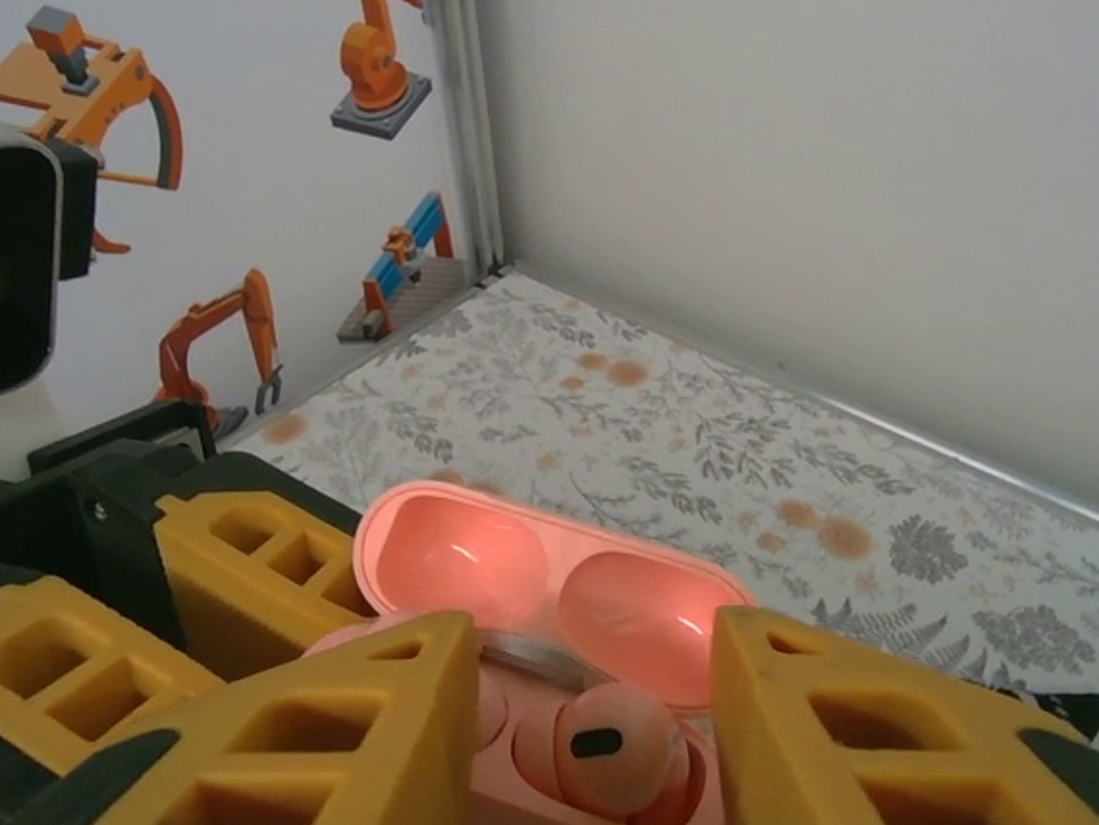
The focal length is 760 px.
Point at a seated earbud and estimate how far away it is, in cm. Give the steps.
Location: (608, 745)
Edge pixels: (521, 718), (689, 774)
Apparent size = √((689 - 521)² + (774 - 718)²) = 177 px
Physical size ≈ 2.3 cm
Depth = focal length · physical size / apparent size = 760 · 2.3 / 177 = 9.9 cm
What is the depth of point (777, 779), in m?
0.065
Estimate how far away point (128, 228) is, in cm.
63.0
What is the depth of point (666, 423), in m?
0.701
